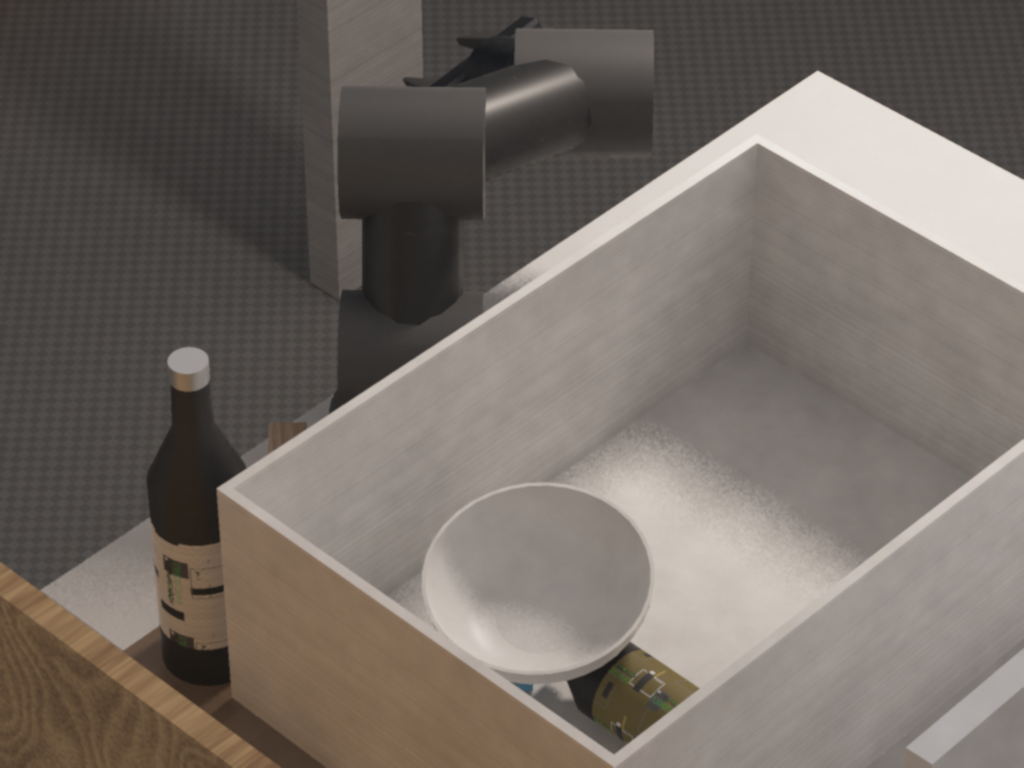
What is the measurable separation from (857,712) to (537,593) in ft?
0.885

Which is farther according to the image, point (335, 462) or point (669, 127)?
point (669, 127)

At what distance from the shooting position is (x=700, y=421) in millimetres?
3076

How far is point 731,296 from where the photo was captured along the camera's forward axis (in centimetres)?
309.5

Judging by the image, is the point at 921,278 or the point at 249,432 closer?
the point at 921,278

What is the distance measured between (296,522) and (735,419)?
46.9cm

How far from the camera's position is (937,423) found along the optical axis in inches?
118.82

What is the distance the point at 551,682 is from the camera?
2735 millimetres

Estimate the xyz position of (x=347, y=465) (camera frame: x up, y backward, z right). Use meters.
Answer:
(-0.062, -2.790, -0.125)

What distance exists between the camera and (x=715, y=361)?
3.127 m

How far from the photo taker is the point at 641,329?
301.3 centimetres

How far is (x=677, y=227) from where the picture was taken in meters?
2.979

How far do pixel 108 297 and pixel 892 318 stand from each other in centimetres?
165.5

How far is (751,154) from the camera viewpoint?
301.1 cm

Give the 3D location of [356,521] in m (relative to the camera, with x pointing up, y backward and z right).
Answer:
(-0.106, -2.836, -0.120)

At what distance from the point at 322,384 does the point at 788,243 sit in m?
1.360

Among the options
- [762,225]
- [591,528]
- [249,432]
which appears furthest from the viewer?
[249,432]
